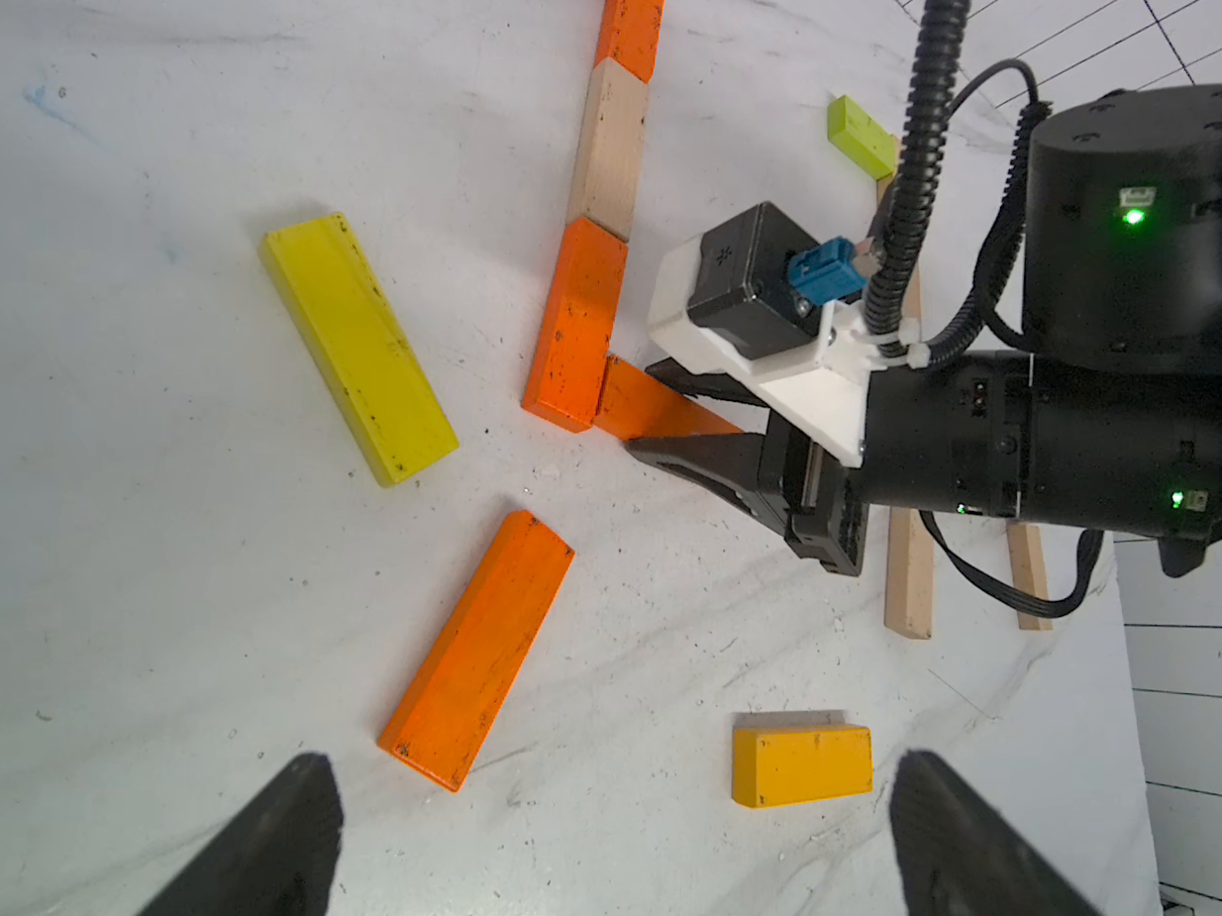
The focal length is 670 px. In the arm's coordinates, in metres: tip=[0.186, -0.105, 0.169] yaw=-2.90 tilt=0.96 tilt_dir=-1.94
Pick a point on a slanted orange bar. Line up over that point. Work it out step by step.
Slanted orange bar: pixel (444, 716)
Spot straight below the gripper: (293, 680)
Offset right in the image ≈ 0.044 m
Offset up in the image ≈ -0.012 m
Image right, in the arm's axes = (cos(yaw), sin(yaw)) = (cos(-2.90), sin(-2.90)) = (-0.971, -0.239)
Image up, in the arm's axes = (-sin(yaw), cos(yaw)) = (0.239, -0.971)
Move = offset right * image right + offset up * image up = 0.044 * (-0.971, -0.239) + (-0.012) * (0.239, -0.971) = (-0.046, 0.001) m
Goal = tip + move = (0.186, -0.105) + (-0.046, 0.001) = (0.140, -0.104) m
Length of the move = sqrt((-0.046)^2 + 0.001^2) = 0.046 m
Lined up already (within 0.02 m)? 0.046 >= 0.02, so no
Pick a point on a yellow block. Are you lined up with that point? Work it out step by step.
Yellow block: pixel (312, 254)
Spot straight below the gripper: (293, 680)
Offset right in the image ≈ -0.012 m (measured in the arm's xy plane; from this camera angle, the point appears right of the landing spot)
Offset up in the image ≈ 0.127 m
Image right, in the arm's axes = (cos(yaw), sin(yaw)) = (cos(-2.90), sin(-2.90)) = (-0.971, -0.239)
Image up, in the arm's axes = (-sin(yaw), cos(yaw)) = (0.239, -0.971)
Move = offset right * image right + offset up * image up = -0.012 * (-0.971, -0.239) + 0.127 * (0.239, -0.971) = (0.042, -0.120) m
Goal = tip + move = (0.186, -0.105) + (0.042, -0.120) = (0.228, -0.225) m
Length of the move = sqrt(0.042^2 + (-0.120)^2) = 0.127 m
Lined up (within 0.02 m)? 0.127 >= 0.02, so no
